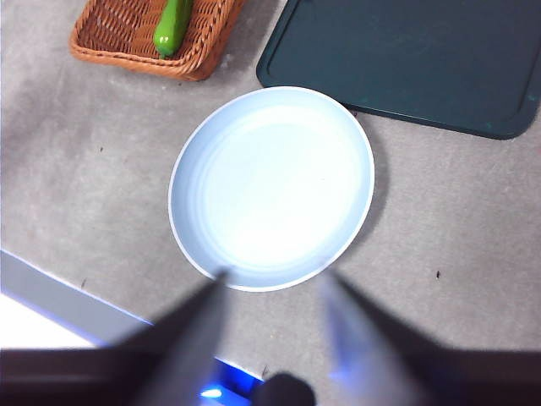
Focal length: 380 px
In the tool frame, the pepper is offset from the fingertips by 119 mm to the left, 94 mm up and 363 mm forward.
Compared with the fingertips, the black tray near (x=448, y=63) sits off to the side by 157 mm to the right.
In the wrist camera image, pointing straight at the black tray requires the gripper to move up.
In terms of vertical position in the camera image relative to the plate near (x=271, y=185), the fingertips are further down.
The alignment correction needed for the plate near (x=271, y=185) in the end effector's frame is 6 mm to the left and 48 mm down.
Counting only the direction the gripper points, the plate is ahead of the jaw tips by 249 mm.
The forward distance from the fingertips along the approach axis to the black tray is 269 mm.
